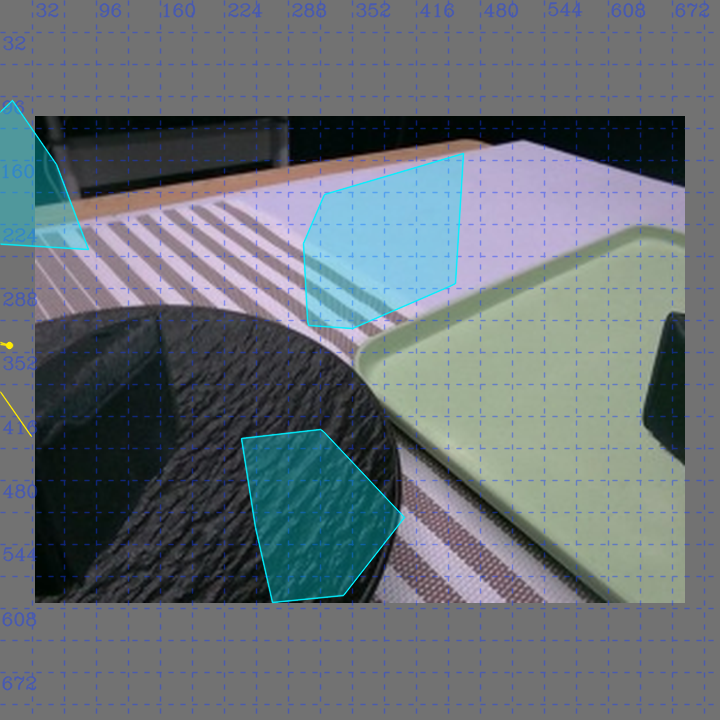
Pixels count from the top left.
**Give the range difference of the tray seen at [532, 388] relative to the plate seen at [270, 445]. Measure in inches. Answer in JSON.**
{"answer_in": 2.1}

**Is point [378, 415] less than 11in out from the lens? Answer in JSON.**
{"answer": true}

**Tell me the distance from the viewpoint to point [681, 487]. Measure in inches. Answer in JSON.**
{"answer_in": 8.5}

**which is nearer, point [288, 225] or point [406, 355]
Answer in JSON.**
{"answer": "point [406, 355]"}

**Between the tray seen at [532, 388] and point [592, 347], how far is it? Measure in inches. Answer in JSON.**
{"answer_in": 2.6}

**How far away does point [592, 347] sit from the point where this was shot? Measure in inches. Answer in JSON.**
{"answer_in": 11.8}

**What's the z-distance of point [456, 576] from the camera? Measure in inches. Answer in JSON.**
{"answer_in": 7.1}

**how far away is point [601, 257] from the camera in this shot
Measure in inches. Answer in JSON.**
{"answer_in": 16.1}

